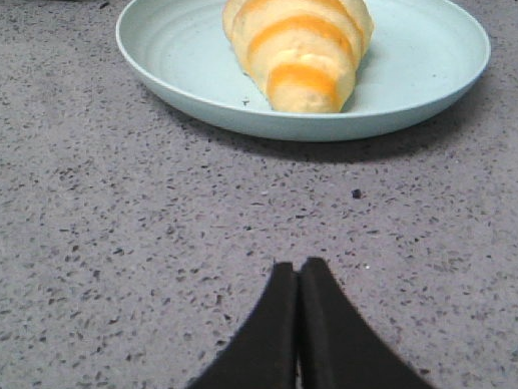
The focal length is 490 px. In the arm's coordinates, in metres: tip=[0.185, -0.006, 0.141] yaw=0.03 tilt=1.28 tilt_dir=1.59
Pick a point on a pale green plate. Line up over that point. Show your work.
Pale green plate: at (429, 53)
Spot straight below the gripper: (303, 382)
Gap right in the image ~ 0.082 m
Gap up in the image ~ 0.204 m
Image right, in the arm's axes = (cos(yaw), sin(yaw)) = (cos(0.03), sin(0.03)) = (1.000, 0.030)
Image up, in the arm's axes = (-sin(yaw), cos(yaw)) = (-0.030, 1.000)
Move = gap right * image right + gap up * image up = 0.082 * (1.000, 0.030) + 0.204 * (-0.030, 1.000) = (0.076, 0.206) m
Target = tip + move = (0.185, -0.006) + (0.076, 0.206) = (0.261, 0.200) m
Distance to move = sqrt(0.076**2 + 0.206**2) = 0.220 m
Lined up already (within 0.02 m)? 0.220 >= 0.02, so no
